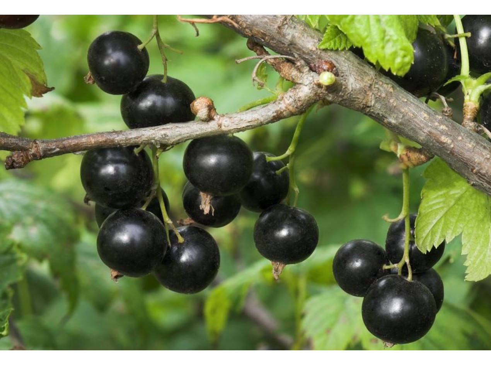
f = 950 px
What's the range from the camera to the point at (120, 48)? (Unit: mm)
162 mm

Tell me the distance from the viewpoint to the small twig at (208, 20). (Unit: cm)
15.1 cm

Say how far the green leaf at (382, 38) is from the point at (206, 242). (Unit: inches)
1.9 in

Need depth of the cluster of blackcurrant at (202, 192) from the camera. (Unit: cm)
16.1 cm

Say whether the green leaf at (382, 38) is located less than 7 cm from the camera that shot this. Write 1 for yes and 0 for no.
0

